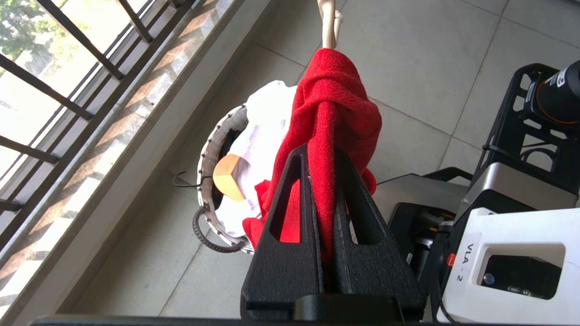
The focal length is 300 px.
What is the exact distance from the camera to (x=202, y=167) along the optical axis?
721 millimetres

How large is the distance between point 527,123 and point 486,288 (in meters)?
0.331

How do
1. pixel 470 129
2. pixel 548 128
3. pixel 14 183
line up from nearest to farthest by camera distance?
pixel 548 128
pixel 14 183
pixel 470 129

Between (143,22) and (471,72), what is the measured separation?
117.3 centimetres

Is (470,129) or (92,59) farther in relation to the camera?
(470,129)

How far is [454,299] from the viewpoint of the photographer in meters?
0.443

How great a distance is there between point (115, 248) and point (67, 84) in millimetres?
549

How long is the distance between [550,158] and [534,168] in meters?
0.066

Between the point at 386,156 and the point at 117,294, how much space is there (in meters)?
1.025

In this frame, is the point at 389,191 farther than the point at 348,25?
No

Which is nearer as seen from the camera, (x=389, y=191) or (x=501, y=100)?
(x=389, y=191)

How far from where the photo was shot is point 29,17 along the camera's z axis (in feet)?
1.893

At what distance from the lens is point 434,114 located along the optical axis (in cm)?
112.6

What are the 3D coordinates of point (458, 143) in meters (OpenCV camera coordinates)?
(0.621, -0.071, 1.092)

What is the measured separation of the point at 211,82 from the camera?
106.7 centimetres

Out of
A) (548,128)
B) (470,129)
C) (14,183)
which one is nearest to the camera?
(548,128)

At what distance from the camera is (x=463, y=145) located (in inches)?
42.88

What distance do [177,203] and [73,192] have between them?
327 mm

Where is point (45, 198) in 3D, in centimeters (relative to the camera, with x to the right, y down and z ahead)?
(-60.7, 8.8, 73.7)

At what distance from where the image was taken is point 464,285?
43.4 cm

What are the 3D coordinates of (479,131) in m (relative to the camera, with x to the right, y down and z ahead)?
(0.707, -0.116, 1.101)

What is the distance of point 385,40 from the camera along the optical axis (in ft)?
3.994

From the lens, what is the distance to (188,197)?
1.042 meters
